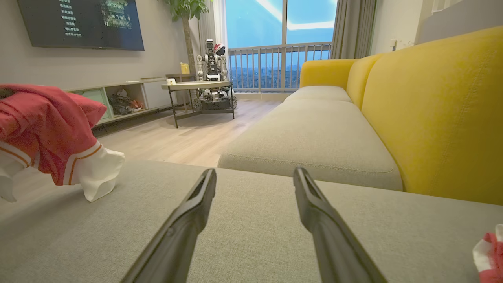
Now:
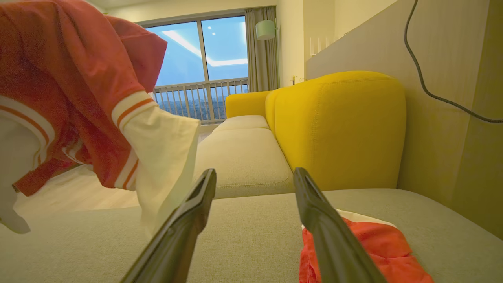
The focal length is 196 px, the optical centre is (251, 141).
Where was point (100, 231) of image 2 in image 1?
[174, 189]
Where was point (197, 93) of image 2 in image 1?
[271, 58]
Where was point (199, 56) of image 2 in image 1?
[278, 18]
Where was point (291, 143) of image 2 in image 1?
[404, 124]
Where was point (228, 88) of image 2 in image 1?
[305, 53]
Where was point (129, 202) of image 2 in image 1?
[198, 158]
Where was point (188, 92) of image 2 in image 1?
[262, 56]
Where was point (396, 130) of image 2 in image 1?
out of view
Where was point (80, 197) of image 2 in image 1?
[160, 145]
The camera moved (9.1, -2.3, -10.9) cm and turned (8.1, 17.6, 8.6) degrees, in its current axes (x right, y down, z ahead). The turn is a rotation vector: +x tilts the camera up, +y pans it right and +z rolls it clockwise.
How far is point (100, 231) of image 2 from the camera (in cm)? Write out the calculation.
Match in image 1: (174, 189)
Lens distortion: too large to triangulate
Estimated depth ≈ 40.5 cm
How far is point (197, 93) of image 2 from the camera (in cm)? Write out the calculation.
Match in image 1: (271, 58)
Lens distortion: small
Corrected for the turn = (271, 58) rotated by (-8.1, -17.6, -8.6) degrees = (200, 90)
Parallax in x = 200 - 197 = 3 px, too small to triangulate
Estimated depth ≈ 357.0 cm
